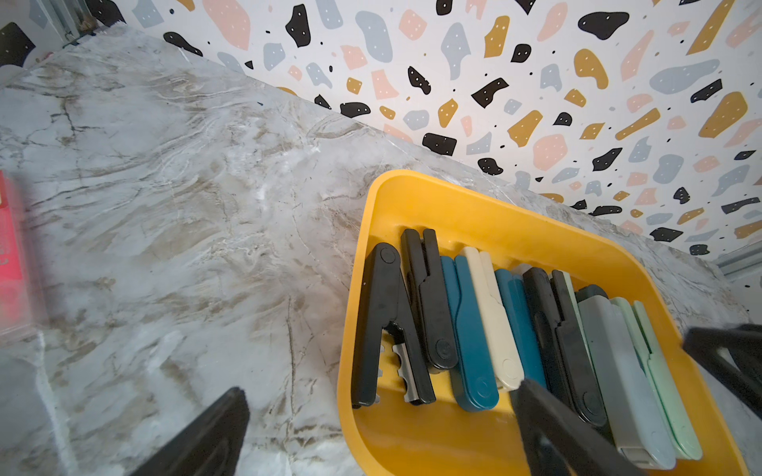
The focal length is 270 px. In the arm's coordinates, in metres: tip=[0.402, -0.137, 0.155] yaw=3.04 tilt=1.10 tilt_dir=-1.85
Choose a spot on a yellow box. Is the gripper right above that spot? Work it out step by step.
Yellow box: pixel (403, 440)
Spot straight below the gripper: (337, 416)
Offset right in the image ≈ 0.066 m
Offset up in the image ≈ -0.009 m
Image right, in the arm's axes = (cos(yaw), sin(yaw)) = (cos(3.04), sin(3.04)) = (-0.995, 0.101)
Image up, in the arm's axes = (-sin(yaw), cos(yaw)) = (-0.101, -0.995)
Move = offset right × image right + offset up × image up = 0.066 × (-0.995, 0.101) + (-0.009) × (-0.101, -0.995) = (-0.065, 0.016) m
New position = tip + move = (0.402, -0.137) + (-0.065, 0.016) = (0.337, -0.121) m
Length of the move = √((-0.065)² + 0.016²) = 0.067 m
Lined up (within 0.02 m)? 0.067 ≥ 0.02, so no
